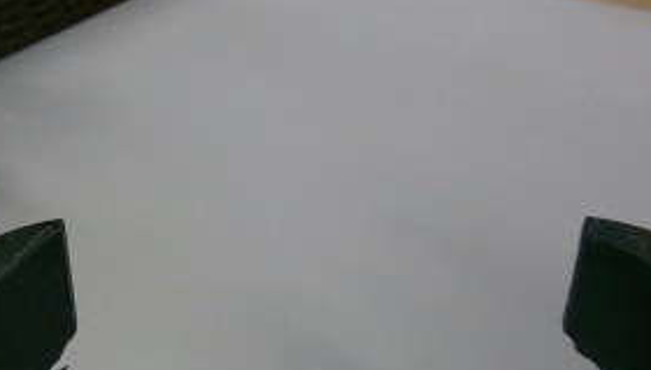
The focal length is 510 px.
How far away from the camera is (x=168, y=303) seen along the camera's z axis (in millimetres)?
195

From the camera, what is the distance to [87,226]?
228mm

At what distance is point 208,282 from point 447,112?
0.515ft

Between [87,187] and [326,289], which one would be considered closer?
[326,289]

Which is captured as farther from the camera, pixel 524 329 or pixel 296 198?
pixel 296 198

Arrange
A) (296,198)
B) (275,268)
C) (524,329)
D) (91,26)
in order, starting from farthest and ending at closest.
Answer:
(91,26) > (296,198) > (275,268) > (524,329)

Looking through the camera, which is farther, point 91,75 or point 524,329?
point 91,75

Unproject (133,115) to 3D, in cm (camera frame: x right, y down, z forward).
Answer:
(-11.6, -4.2, 29.5)

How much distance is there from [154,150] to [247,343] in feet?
0.435

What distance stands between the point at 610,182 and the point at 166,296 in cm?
19.7

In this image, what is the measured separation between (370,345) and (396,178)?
8.9 centimetres

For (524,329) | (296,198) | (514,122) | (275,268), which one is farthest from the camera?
(514,122)

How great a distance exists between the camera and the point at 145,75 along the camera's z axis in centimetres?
33.0

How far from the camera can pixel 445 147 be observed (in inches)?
10.16

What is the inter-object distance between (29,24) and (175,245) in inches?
10.66

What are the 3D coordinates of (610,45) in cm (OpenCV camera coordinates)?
(16.8, -8.3, 32.1)

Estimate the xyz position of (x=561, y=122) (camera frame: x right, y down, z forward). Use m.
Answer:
(0.118, -0.031, 0.268)

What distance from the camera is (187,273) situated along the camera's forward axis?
206mm

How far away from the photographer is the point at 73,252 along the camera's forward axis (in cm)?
21.5

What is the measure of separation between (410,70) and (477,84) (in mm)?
40

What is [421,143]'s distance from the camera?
26.1cm

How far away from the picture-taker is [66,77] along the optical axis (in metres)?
0.336

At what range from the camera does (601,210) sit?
8.76 inches
